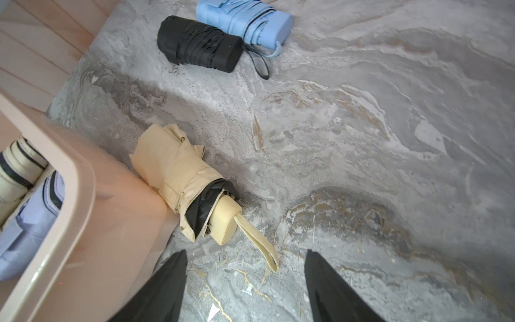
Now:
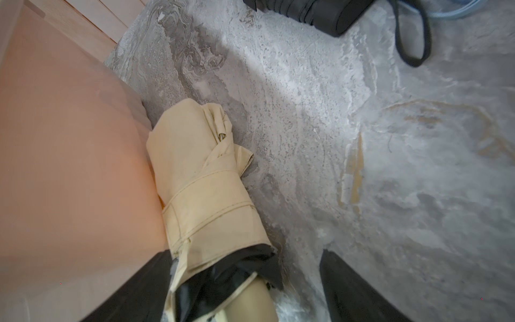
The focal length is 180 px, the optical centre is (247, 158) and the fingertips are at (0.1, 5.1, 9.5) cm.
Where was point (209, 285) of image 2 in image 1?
[202, 204]
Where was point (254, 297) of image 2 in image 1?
[225, 198]
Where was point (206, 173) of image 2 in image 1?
[181, 158]
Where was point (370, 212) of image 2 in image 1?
[269, 148]
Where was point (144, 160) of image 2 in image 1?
[134, 176]
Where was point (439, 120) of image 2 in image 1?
[281, 99]
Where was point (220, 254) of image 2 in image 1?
[202, 189]
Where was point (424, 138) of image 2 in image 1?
[279, 108]
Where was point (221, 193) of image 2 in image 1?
[194, 163]
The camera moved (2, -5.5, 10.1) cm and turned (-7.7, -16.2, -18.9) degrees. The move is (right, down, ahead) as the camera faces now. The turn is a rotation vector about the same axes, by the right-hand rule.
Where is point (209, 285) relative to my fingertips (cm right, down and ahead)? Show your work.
Same point in image 1: (202, 204)
Lens distortion: small
With the camera's turn undone = (202, 204) rotated by (7.7, 16.2, 18.9) degrees = (246, 170)
Disparity in y = 170 - 285 = -115 px
Pixels from centre = 170 - 158 = 12 px
Depth = (focal length * move down - pixels from centre * move ahead) / disparity = (180 * (-5.5) - 12 * 10.1) / (-115) = (-990 - 121.2) / (-115) = -1111.2 / (-115) = 9.7 cm
Right of the camera: about -2.0 cm
Down from the camera: about 6.3 cm
Offset = (right, down, depth) - fingertips = (-2.0, 6.3, 9.7) - (0.1, 5.1, 9.5) = (-2.1, 1.2, 0.2) cm
If I closed now, would that point be between the fingertips? maybe
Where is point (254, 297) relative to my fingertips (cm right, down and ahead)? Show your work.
Same point in image 1: (225, 198)
Lens distortion: small
With the camera's turn undone = (225, 198) rotated by (7.7, 16.2, 18.9) degrees = (268, 173)
Disparity in y = 173 - 297 = -124 px
Pixels from centre = 173 - 158 = 15 px
Depth = (focal length * move down - pixels from centre * move ahead) / disparity = (180 * (-5.5) - 15 * 10.1) / (-124) = (-990 - 151.5) / (-124) = -1141.5 / (-124) = 9.2 cm
Right of the camera: about 0.4 cm
Down from the camera: about 6.6 cm
Offset = (right, down, depth) - fingertips = (0.4, 6.6, 9.2) - (0.1, 5.1, 9.5) = (0.3, 1.5, -0.3) cm
If I closed now, would that point be between the fingertips? maybe
